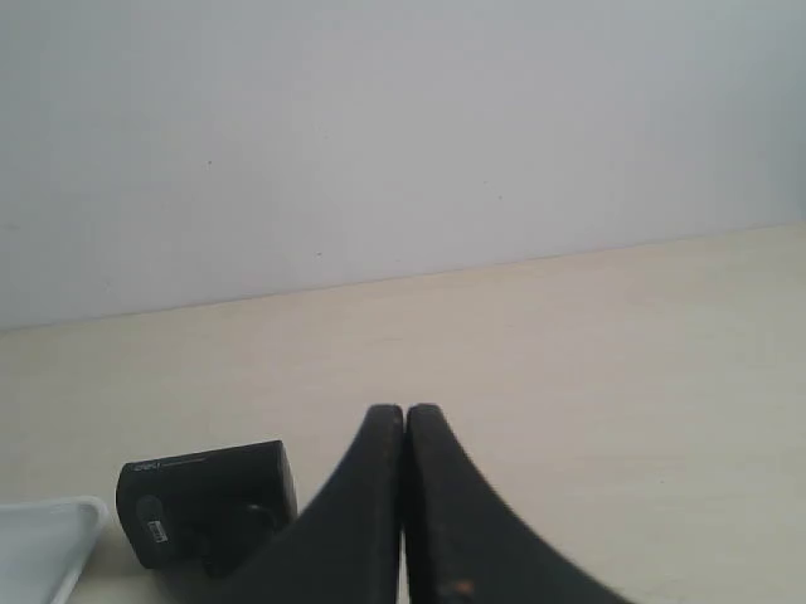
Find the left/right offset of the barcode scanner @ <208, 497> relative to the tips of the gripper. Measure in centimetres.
10.8 cm left.
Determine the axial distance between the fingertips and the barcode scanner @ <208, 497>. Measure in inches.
7.6 in.
